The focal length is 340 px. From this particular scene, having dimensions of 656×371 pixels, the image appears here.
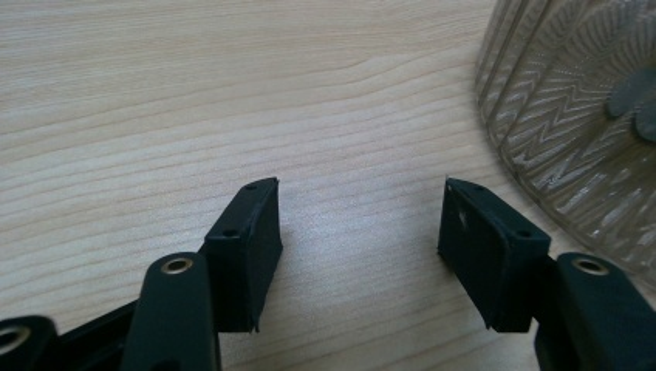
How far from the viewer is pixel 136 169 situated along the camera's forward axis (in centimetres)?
12.4

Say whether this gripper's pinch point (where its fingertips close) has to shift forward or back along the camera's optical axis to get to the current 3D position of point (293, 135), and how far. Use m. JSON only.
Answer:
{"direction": "forward", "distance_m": 0.019}

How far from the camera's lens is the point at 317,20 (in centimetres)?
17.1

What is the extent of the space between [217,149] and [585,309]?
0.387ft

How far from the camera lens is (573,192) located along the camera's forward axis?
0.110 m

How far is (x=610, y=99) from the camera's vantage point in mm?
92

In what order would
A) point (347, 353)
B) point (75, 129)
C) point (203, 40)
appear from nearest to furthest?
point (347, 353), point (75, 129), point (203, 40)

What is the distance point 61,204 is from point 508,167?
16.1 centimetres

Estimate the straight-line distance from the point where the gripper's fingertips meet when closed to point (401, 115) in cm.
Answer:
4.8

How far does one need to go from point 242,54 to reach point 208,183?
7.1 cm

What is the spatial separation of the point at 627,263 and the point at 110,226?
0.169m

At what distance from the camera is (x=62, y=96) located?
5.66 inches

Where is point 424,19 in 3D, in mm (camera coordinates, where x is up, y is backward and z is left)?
(86, -172, -49)

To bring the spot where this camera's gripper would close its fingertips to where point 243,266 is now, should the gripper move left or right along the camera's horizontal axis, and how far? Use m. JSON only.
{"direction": "left", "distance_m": 0.027}

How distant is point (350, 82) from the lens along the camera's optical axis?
14.8cm

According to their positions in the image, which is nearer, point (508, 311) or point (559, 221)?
point (508, 311)

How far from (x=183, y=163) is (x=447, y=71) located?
119mm

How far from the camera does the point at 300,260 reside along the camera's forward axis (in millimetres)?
106

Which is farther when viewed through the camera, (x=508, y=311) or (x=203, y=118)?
(x=203, y=118)

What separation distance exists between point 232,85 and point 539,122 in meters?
0.119

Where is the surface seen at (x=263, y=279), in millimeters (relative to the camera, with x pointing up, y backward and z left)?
(-21, -78, 15)

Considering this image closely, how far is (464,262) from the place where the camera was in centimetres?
8.1

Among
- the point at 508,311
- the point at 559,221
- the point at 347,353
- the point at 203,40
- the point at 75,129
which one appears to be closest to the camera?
the point at 508,311

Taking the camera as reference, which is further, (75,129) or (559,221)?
(75,129)

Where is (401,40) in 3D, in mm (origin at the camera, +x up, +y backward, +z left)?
(71, -162, -35)

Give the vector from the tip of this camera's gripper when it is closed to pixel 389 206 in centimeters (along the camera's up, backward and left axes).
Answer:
(0.1, -0.3, -1.1)

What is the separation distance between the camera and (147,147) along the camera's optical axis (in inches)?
5.10
